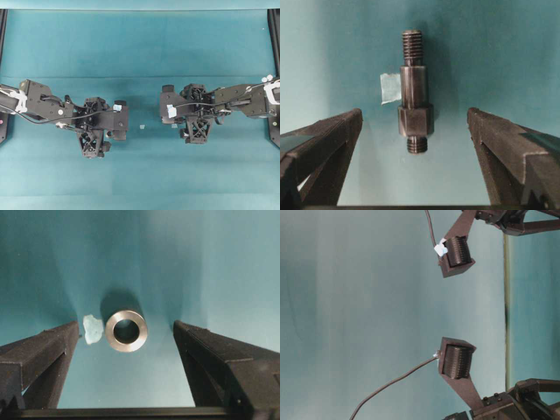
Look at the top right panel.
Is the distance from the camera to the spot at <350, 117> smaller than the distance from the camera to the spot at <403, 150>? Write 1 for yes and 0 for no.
1
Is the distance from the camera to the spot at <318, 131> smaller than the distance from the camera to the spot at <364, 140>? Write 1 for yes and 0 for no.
1
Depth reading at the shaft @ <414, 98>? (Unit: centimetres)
around 15.4 cm
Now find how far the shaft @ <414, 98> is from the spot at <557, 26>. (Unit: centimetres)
around 8.5 cm
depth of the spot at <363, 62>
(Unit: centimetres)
around 16.4 cm
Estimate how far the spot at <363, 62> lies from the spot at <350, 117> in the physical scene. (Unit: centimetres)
around 3.6 cm
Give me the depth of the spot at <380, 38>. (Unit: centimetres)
around 16.1 cm
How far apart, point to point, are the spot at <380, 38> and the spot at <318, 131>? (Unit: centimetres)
around 7.0 cm
